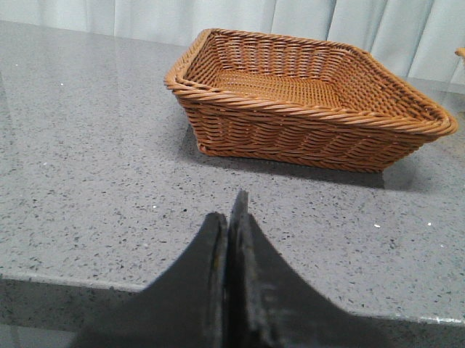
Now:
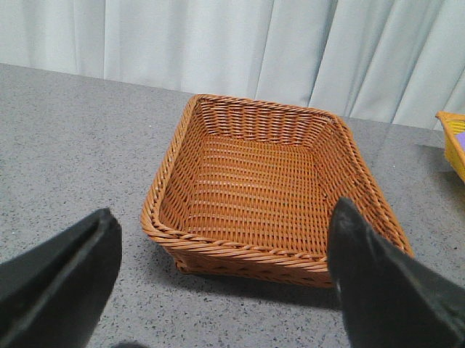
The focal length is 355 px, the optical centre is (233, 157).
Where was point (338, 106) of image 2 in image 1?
hidden
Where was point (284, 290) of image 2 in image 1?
[315, 171]
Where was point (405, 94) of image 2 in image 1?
[420, 45]
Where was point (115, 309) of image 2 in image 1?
[138, 174]
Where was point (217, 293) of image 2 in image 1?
[245, 170]
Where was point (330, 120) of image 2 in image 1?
[348, 51]
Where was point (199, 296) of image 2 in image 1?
[226, 171]
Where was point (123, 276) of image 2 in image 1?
[145, 154]
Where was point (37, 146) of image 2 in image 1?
[50, 71]
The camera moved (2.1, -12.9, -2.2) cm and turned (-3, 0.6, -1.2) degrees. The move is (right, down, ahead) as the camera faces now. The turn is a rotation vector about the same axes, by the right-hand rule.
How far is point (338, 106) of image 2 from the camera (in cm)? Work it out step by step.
Same point in image 1: hidden, so can't triangulate
Depth by eye ≈ 76.3 cm
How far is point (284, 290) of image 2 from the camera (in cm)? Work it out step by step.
Same point in image 1: (315, 171)
Lens distortion: small
Without the rotation = (315, 171) rotated by (3, -0.6, 1.2) degrees = (311, 154)
Disparity in y = 154 − 290 = -136 px
Pixels from centre = 154 − 157 = -3 px
Depth = (focal length × move down − pixels from centre × move ahead) ÷ disparity = (355 × (-12.9) − (-3) × (-2.2)) ÷ (-136) = (-4579.5 − 6.6) ÷ (-136) = -4586.1 ÷ (-136) = 33.7 cm
